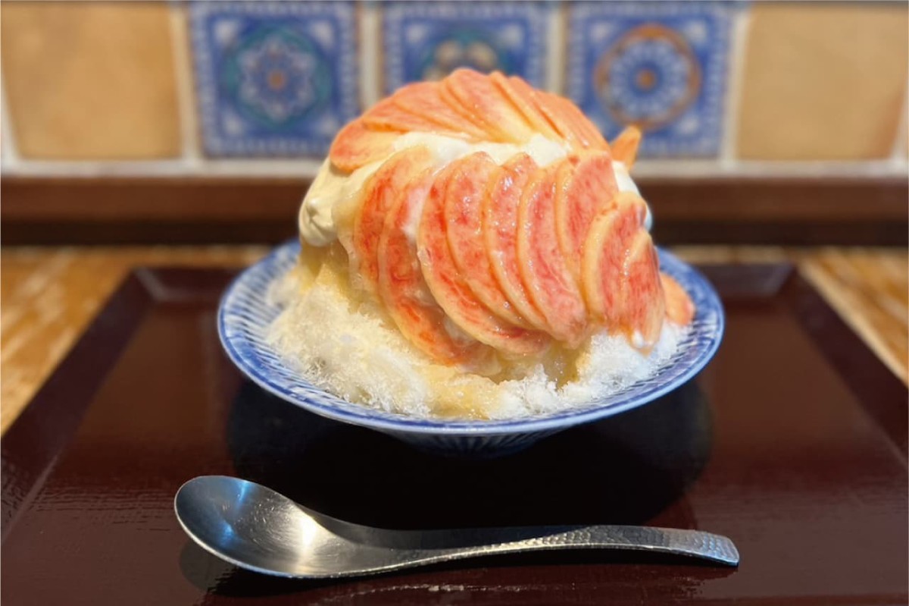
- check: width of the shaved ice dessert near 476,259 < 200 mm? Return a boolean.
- True
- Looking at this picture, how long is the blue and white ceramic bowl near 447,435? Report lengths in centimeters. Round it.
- 16 cm.
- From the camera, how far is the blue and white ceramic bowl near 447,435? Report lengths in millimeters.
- 378 mm.
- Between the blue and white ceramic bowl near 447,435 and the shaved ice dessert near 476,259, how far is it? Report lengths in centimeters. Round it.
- 6 cm.
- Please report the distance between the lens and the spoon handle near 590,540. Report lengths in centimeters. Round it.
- 39 cm.
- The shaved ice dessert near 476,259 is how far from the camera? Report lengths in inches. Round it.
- 15 in.
